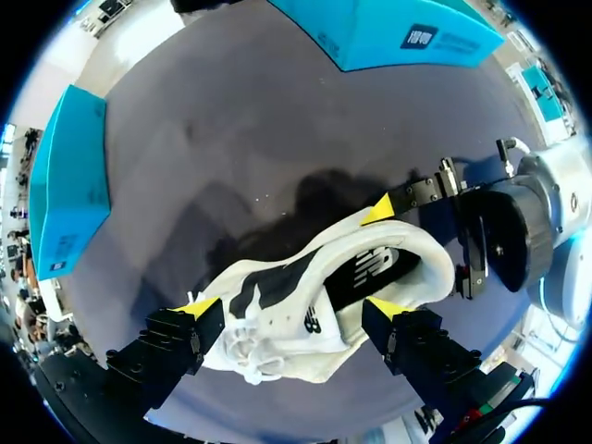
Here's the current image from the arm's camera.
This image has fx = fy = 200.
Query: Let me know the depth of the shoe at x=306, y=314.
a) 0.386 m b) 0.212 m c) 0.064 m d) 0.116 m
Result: d)
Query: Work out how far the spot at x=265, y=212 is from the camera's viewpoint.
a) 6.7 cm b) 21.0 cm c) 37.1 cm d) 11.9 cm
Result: b)
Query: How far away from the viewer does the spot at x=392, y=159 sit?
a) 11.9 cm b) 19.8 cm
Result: b)
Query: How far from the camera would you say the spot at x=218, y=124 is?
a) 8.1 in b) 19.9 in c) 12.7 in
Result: a)
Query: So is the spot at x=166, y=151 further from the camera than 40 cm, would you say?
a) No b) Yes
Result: a)
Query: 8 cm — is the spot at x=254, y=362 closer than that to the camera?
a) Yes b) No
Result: b)
